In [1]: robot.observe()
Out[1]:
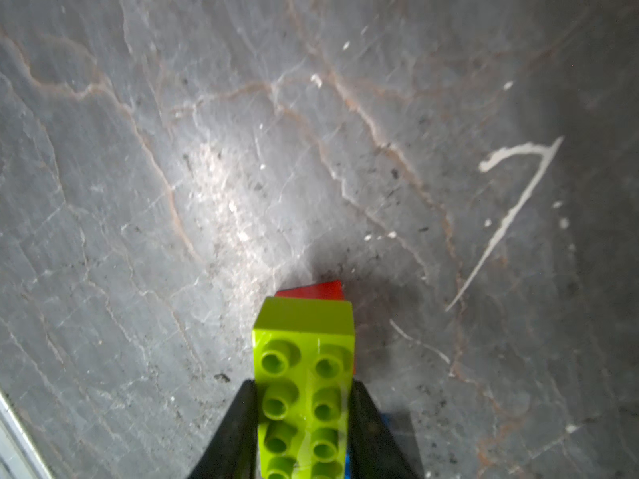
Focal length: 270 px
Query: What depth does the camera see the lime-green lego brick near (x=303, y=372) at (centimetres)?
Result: approx. 8.3 cm
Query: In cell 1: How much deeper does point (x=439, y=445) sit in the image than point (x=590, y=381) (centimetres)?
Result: approx. 2.0 cm
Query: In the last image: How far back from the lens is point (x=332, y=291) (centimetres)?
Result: approx. 11.3 cm
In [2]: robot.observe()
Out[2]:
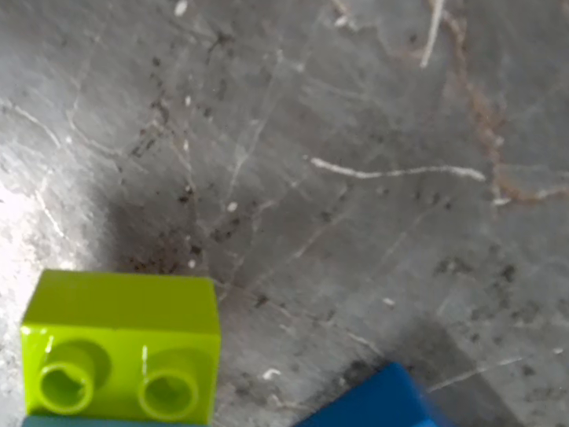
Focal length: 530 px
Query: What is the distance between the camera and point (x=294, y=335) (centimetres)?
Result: approx. 12.6 cm
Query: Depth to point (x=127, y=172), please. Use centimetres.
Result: approx. 10.6 cm
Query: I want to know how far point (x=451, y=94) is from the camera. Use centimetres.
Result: approx. 11.3 cm
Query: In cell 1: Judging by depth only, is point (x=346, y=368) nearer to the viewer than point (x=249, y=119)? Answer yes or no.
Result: yes
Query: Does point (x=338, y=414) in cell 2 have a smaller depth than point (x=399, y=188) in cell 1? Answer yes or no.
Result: no
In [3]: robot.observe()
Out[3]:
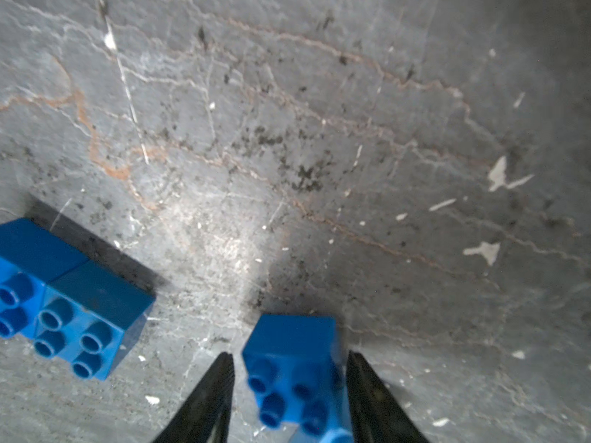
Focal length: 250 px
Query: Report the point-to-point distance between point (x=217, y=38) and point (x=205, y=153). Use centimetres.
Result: approx. 3.2 cm
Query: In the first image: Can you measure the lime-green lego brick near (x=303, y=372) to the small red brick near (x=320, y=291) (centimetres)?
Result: approx. 3.7 cm
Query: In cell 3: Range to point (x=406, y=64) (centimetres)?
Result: approx. 7.1 cm
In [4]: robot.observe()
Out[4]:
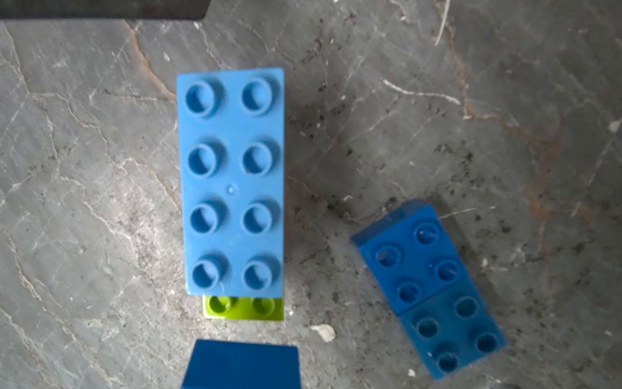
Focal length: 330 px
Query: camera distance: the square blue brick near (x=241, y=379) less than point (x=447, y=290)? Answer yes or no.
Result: yes
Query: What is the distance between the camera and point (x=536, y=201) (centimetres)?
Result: approx. 16.3 cm
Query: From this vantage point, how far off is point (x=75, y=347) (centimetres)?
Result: approx. 15.5 cm
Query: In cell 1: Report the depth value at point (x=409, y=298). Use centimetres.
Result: approx. 11.5 cm
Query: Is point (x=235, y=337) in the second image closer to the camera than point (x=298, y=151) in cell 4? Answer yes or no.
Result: yes
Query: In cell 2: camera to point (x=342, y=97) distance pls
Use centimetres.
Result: approx. 10.9 cm
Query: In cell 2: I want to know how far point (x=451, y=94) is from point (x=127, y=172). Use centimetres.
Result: approx. 6.1 cm
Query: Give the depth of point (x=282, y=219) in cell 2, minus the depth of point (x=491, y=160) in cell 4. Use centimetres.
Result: -4.5 cm
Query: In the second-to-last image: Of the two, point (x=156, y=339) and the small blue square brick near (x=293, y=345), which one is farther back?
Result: point (x=156, y=339)
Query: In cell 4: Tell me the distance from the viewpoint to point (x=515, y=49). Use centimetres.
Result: approx. 15.8 cm
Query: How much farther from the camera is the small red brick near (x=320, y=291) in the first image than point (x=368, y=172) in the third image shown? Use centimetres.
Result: 3.3 cm
